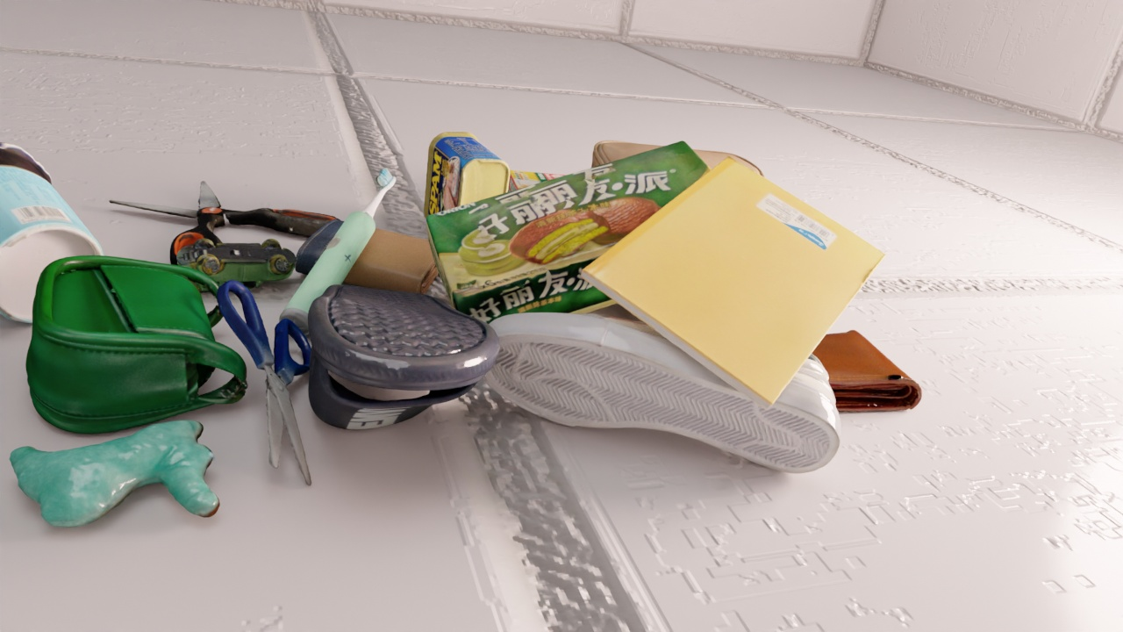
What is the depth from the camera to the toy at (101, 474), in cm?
42.3
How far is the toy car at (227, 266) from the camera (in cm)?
66.3
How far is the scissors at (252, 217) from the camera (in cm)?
77.1
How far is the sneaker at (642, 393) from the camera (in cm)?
54.5
